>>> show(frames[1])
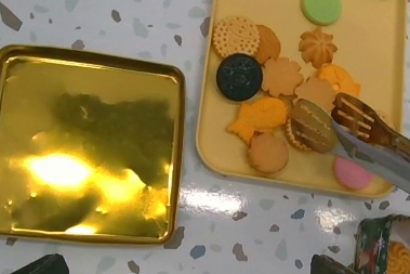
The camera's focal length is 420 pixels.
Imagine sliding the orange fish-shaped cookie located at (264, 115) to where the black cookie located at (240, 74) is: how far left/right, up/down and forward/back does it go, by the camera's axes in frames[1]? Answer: left 2.3 centimeters, then up 3.9 centimeters, then back 0.3 centimeters
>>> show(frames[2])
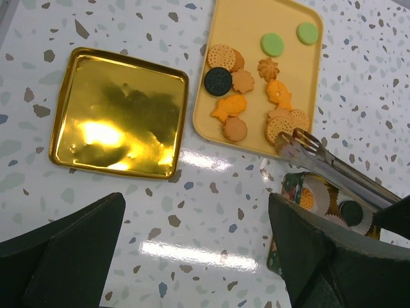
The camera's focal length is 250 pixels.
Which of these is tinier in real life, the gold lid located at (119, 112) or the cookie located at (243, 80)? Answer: the cookie
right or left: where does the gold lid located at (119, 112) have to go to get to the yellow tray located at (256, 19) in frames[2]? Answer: right
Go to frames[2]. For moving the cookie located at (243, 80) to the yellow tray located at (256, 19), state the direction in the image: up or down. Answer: up
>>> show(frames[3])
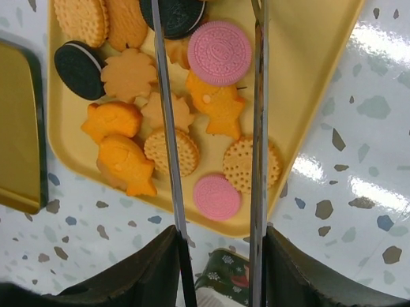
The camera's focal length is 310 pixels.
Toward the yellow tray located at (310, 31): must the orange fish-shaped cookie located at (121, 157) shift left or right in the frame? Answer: right
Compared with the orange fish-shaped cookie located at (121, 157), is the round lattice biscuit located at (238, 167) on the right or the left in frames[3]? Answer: right
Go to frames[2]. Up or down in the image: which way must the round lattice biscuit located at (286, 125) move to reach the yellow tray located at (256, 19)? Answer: up
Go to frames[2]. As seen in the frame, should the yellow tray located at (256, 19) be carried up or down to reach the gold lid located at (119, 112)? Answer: down
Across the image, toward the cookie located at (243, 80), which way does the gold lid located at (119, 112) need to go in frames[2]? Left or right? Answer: right
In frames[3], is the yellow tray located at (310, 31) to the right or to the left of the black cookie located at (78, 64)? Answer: right
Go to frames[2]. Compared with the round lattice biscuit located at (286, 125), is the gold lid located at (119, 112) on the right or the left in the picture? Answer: left
